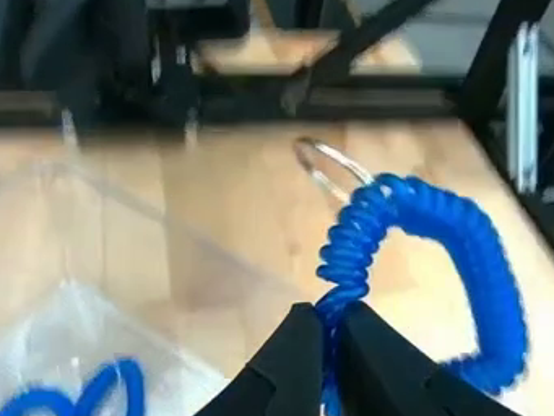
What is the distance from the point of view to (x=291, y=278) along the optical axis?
40.1 cm

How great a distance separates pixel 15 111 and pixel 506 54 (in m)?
0.466

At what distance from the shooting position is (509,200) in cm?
50.5

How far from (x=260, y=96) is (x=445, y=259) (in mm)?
231

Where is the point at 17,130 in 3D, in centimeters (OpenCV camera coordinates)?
(-23.4, -6.9, 47.7)

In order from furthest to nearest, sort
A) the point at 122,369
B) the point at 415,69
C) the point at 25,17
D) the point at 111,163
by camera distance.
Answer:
the point at 415,69
the point at 111,163
the point at 122,369
the point at 25,17

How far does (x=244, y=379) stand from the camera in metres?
0.069

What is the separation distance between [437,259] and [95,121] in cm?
32.8

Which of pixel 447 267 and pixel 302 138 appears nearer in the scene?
pixel 447 267

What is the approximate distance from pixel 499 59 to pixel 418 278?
256 mm

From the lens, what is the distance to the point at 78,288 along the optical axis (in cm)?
37.0

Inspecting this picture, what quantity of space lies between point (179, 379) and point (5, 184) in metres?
0.227

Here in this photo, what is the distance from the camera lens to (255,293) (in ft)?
1.273

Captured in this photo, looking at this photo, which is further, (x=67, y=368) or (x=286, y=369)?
(x=67, y=368)

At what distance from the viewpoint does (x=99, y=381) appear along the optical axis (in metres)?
0.311

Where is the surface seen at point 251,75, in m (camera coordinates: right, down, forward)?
(-0.027, -0.135, 0.546)

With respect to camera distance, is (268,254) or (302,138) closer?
(268,254)

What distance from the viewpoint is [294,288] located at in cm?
39.5

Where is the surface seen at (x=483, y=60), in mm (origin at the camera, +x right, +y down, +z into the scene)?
(209, -148, 536)

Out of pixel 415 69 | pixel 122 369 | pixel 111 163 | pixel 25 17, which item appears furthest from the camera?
pixel 415 69

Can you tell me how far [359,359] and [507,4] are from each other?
0.503m

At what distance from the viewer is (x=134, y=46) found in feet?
0.861

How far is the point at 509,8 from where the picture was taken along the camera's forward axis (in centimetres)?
49.4
